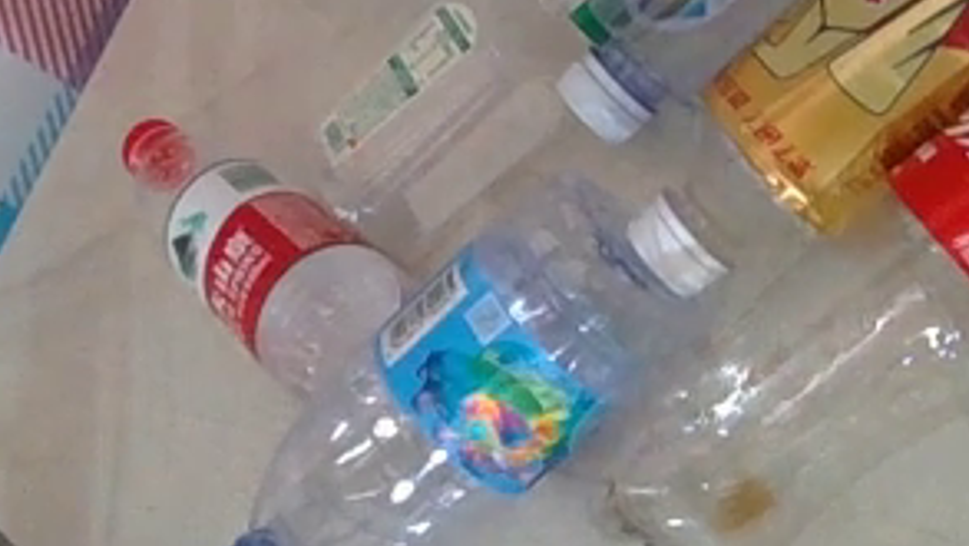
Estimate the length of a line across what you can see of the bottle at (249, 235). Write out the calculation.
Actual size ≈ 5.4 cm
Edges: (202, 294), (288, 189)
Apparent size = √((288 - 202)² + (294 - 189)²) = 136 px
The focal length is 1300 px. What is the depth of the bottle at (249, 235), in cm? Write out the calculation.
Depth = focal length × actual size / apparent size = 1300 × 5.4 / 136 = 51.6 cm
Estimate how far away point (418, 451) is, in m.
0.415
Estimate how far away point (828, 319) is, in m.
0.373
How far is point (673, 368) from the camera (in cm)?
40.1
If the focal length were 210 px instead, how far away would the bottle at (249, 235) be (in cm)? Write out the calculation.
Depth = focal length × actual size / apparent size = 210 × 5.4 / 136 = 8.3 cm
